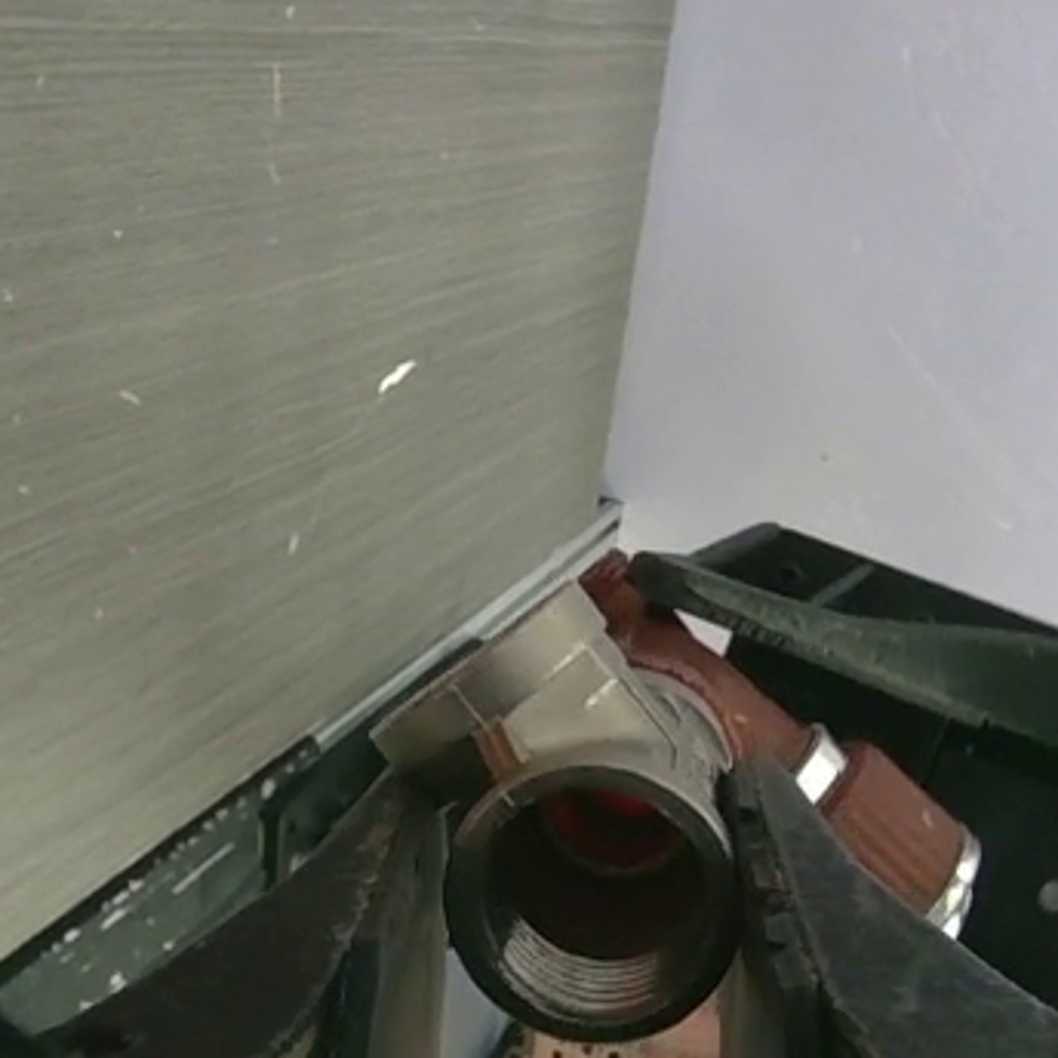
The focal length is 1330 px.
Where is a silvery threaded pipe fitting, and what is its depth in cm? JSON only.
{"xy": [548, 739], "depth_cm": 13.2}
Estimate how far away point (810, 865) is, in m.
0.107
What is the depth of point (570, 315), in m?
0.722
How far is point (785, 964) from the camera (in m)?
0.087
